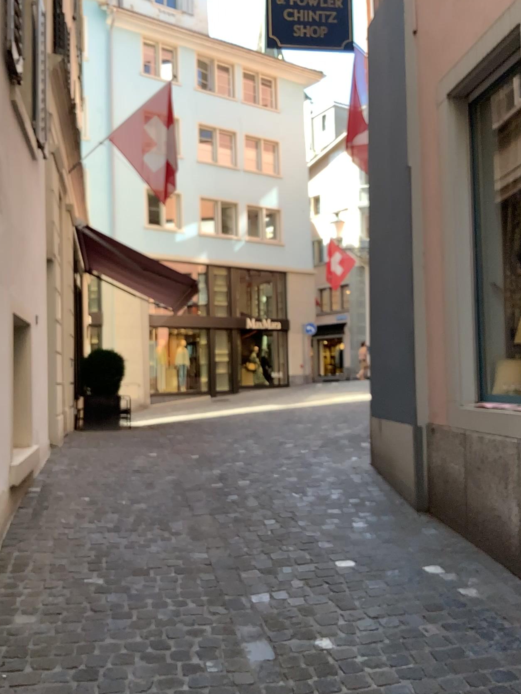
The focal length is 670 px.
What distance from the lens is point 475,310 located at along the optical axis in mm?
4284

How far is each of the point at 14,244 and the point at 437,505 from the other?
339 cm

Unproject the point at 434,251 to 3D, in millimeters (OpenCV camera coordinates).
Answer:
(1219, -672, 4681)

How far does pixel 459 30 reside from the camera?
419cm

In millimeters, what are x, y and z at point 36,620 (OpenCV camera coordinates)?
(-1000, 1224, 3026)

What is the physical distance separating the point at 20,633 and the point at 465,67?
152 inches

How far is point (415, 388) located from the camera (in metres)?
4.88

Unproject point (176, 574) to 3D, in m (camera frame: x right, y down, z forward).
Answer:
(-0.45, 1.21, 3.59)

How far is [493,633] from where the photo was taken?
2.87 metres

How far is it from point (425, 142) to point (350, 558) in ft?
9.75

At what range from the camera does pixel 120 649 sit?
280 centimetres

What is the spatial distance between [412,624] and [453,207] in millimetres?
2686

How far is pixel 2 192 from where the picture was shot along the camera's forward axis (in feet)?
13.9

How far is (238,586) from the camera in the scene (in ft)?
11.3

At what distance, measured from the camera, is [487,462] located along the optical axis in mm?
3839

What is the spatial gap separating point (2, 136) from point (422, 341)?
3.13m

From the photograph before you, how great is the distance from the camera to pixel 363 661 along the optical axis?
2.69 m

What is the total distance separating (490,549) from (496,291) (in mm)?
1552
